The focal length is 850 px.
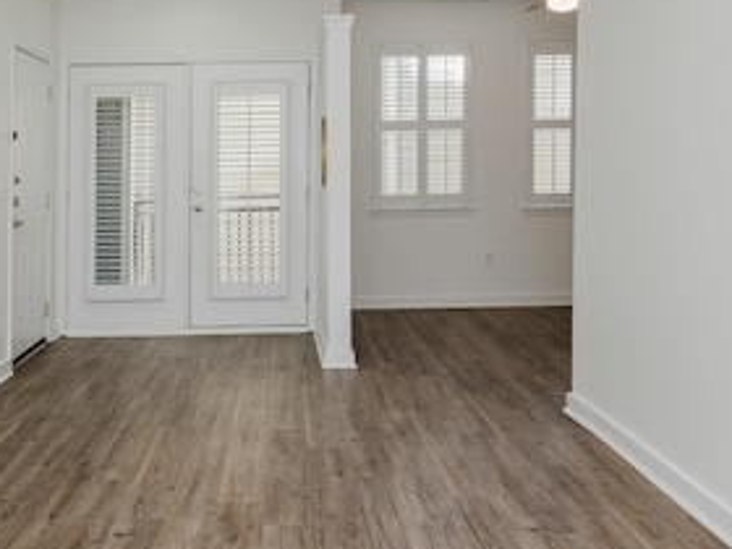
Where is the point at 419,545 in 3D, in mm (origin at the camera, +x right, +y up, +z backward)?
(163, -881, -2962)

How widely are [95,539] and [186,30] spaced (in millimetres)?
4273

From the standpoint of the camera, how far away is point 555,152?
313 inches

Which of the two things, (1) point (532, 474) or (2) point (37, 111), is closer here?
(1) point (532, 474)

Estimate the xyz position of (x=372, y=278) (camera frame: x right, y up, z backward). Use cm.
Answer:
(4, -2, -787)

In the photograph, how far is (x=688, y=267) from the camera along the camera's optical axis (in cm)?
328

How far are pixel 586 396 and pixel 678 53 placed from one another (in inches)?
70.6

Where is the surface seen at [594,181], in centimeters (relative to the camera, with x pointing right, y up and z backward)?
(107, 45, -415)

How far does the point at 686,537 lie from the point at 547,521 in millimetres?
443

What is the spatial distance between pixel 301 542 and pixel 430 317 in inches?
181

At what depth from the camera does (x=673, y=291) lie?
342cm

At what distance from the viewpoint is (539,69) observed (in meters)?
7.85

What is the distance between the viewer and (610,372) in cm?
407

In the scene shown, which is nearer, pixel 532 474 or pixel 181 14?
pixel 532 474

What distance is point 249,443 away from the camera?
399 cm

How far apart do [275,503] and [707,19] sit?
7.70 ft

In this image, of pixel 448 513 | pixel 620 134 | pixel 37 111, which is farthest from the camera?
pixel 37 111

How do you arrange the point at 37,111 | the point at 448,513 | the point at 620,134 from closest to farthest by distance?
the point at 448,513 < the point at 620,134 < the point at 37,111

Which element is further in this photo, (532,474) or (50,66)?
(50,66)

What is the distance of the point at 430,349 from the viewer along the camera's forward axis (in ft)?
20.3

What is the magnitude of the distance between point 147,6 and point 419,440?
12.8ft

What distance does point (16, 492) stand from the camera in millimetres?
3287

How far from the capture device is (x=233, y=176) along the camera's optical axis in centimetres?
633
